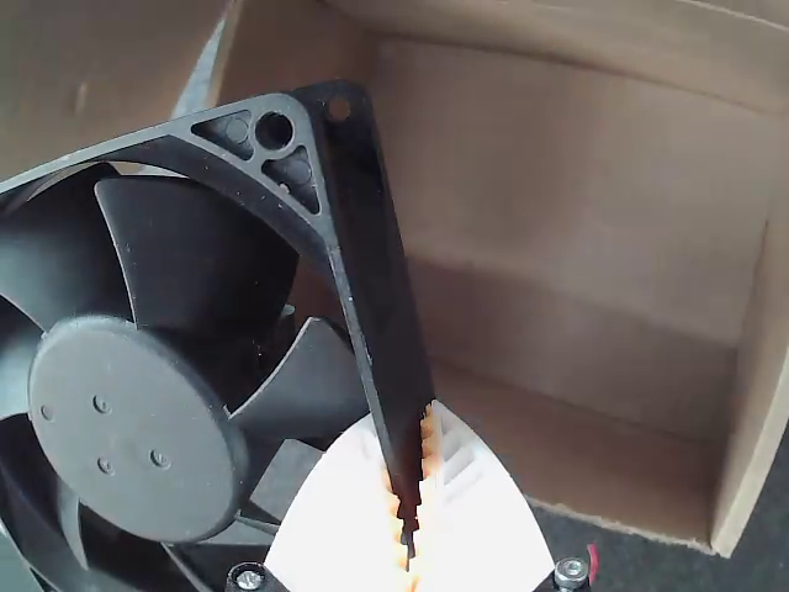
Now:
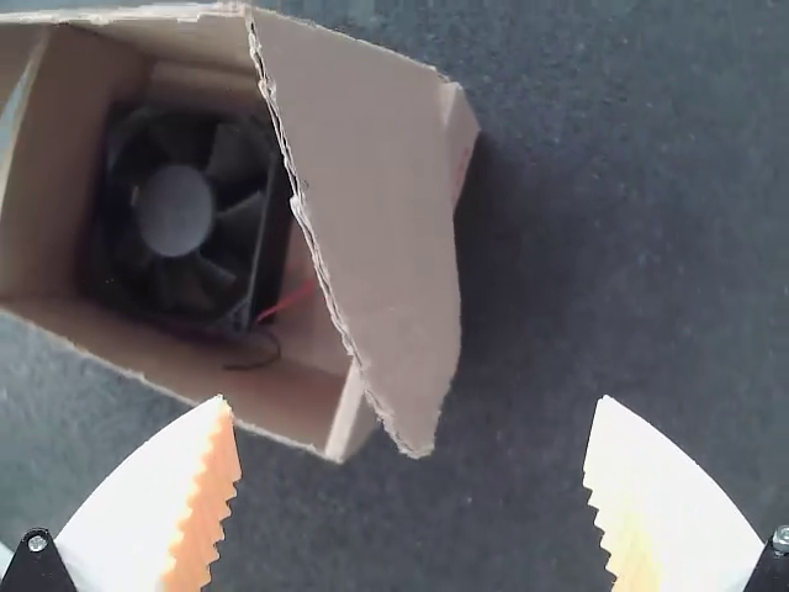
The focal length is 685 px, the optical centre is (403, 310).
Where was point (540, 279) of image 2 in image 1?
out of view
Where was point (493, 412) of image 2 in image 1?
out of view
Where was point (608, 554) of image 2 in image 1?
out of view
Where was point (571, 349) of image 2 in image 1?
out of view
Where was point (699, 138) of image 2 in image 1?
out of view
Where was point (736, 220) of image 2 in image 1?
out of view
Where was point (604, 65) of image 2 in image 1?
out of view
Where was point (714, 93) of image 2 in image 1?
out of view
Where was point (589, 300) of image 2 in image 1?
out of view
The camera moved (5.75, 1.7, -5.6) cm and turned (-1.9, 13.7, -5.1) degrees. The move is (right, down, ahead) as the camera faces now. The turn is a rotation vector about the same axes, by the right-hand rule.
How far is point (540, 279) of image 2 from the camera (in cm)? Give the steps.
Match in image 1: out of view, so can't triangulate
Estimated depth ≈ 28.4 cm
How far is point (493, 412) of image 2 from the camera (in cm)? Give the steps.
Match in image 1: out of view, so can't triangulate
Estimated depth ≈ 29.3 cm
